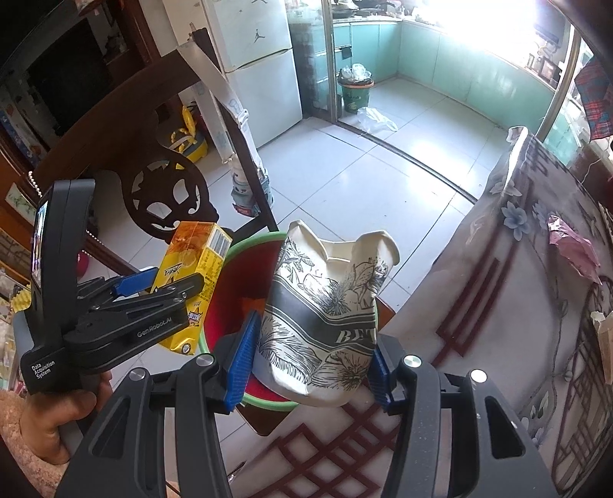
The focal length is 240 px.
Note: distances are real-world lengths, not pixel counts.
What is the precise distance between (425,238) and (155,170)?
1112 mm

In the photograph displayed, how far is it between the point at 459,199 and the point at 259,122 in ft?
4.333

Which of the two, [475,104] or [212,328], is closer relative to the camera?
[212,328]

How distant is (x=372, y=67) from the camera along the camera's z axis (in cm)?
162.9

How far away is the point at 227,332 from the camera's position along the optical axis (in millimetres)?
358

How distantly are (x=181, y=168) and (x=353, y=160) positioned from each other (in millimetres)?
1157

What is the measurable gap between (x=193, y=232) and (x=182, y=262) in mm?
35

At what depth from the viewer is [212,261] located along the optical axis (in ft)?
0.718

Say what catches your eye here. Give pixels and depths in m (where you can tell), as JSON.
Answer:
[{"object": "flowered cloth", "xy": [517, 307]}, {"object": "basin", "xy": [230, 307], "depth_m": 0.369}, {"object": "pink wrapper", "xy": [571, 249]}, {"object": "green bin", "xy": [354, 94], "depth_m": 1.418}]

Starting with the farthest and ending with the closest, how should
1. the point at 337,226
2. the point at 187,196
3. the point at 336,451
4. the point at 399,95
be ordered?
the point at 399,95, the point at 337,226, the point at 187,196, the point at 336,451

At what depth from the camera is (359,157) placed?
1.333 meters

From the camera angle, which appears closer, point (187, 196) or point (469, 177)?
point (187, 196)

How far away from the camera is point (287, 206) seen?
4.004 ft

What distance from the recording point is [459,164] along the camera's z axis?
1258 mm

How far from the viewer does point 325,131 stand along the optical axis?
148.8 centimetres

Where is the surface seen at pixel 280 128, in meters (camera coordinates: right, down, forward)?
(-0.189, -0.913, 1.481)

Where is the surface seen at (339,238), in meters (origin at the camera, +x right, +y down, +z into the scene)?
(0.151, -0.093, 1.100)

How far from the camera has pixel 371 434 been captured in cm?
15.8
